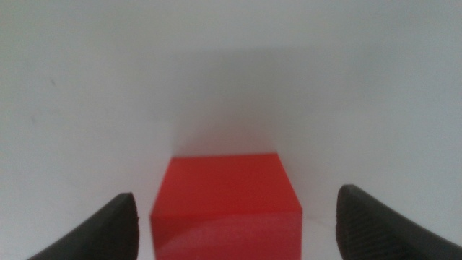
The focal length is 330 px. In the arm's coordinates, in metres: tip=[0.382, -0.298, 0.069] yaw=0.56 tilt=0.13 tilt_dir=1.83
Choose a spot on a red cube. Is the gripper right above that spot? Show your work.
Red cube: at (225, 204)
Spot straight below the gripper: (244, 210)
Gap right in the picture ≈ -0.008 m
Gap up in the picture ≈ 0.005 m
Picture right, in the arm's axes = (cos(yaw), sin(yaw)) = (cos(0.56), sin(0.56)) = (0.847, 0.531)
Picture up, in the arm's axes = (-sin(yaw), cos(yaw)) = (-0.531, 0.847)
Move = gap right × picture right + gap up × picture up = -0.008 × (0.847, 0.531) + 0.005 × (-0.531, 0.847) = (-0.009, 0.000) m
Target = tip + move = (0.382, -0.298) + (-0.009, 0.000) = (0.373, -0.298) m
Distance to move = √((-0.009)² + 0.000²) = 0.009 m
Lined up (within 0.02 m)? 0.009 < 0.02, so yes
